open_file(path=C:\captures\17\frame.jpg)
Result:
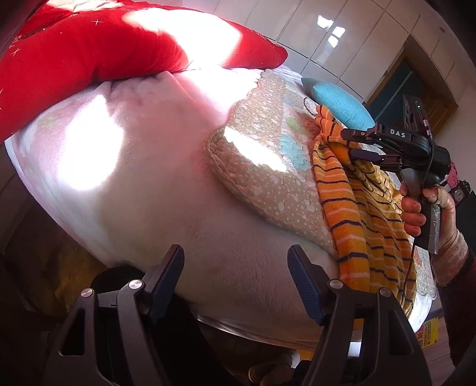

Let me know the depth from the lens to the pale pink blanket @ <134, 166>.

15.3 cm.

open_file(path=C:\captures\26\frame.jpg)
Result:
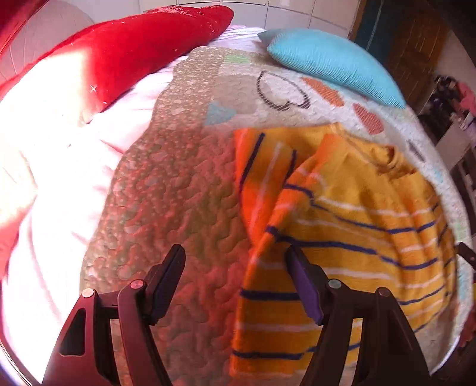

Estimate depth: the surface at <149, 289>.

6.8 cm.

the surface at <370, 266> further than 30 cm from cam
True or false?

False.

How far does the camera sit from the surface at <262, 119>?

25.2 cm.

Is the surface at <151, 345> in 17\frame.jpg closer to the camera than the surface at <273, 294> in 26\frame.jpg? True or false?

True.

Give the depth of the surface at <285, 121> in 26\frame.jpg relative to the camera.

25.6 cm.

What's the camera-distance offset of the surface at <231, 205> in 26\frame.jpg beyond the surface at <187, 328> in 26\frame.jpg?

6.0 cm.

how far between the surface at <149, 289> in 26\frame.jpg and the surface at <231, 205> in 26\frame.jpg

12.2 cm.

